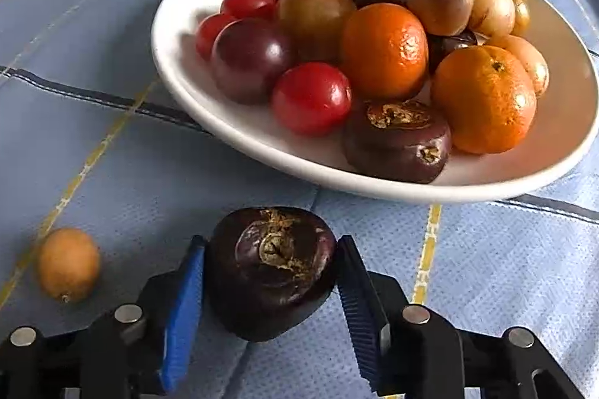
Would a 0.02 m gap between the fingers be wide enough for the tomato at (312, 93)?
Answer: No
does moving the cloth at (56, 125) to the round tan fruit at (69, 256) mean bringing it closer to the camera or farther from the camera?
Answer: Closer
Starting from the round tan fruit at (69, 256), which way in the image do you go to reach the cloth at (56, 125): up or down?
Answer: Up
